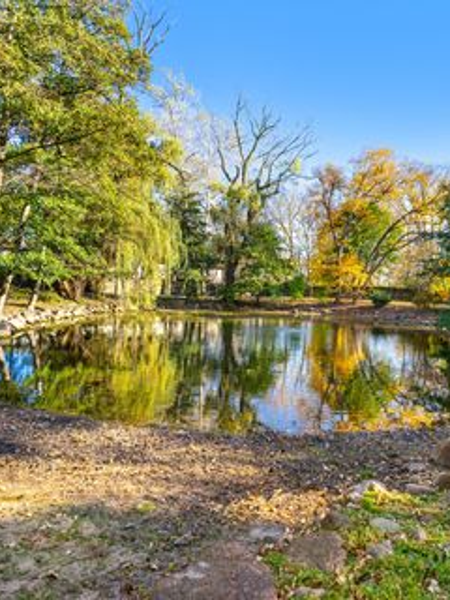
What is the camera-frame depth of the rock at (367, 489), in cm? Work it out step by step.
Edge pixels: (347, 495), (386, 487)
Actual span parallel to the image plane ≈ 31.7 cm
Span in pixels = √((386 - 347)² + (495 - 487)²) = 40 px
Focal length ≈ 430 px
Distance from the camera = focal length × actual span / span in pixels = 430 × 31.7 / 40 = 340.8 cm
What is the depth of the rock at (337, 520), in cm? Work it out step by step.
Edge pixels: (320, 521), (350, 521)
Actual span parallel to the image plane ≈ 19.9 cm
Span in pixels = 350 - 320 = 30 px
Distance from the camera = focal length × actual span / span in pixels = 430 × 19.9 / 30 = 285.2 cm
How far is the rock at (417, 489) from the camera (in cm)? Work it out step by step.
Edge pixels: (404, 488), (434, 490)
Actual span parallel to the image plane ≈ 24.1 cm
Span in pixels = √((434 - 404)² + (490 - 488)²) = 30 px
Distance from the camera = focal length × actual span / span in pixels = 430 × 24.1 / 30 = 345.4 cm
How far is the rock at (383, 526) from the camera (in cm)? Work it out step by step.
Edge pixels: (369, 522), (401, 529)
Actual span parallel to the image plane ≈ 20.6 cm
Span in pixels = √((401 - 369)² + (529 - 522)²) = 33 px
Distance from the camera = focal length × actual span / span in pixels = 430 × 20.6 / 33 = 268.4 cm
